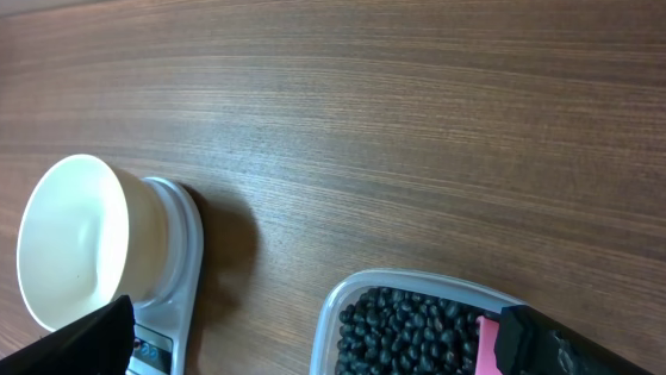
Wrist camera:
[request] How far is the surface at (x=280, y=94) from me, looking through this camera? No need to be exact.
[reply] Along the camera's viewing axis, the surface at (x=280, y=94) is 40 centimeters out.
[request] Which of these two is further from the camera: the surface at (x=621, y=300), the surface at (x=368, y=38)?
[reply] From the camera's viewpoint, the farther of the surface at (x=621, y=300) and the surface at (x=368, y=38) is the surface at (x=368, y=38).
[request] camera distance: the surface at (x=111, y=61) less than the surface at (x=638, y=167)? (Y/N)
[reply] N
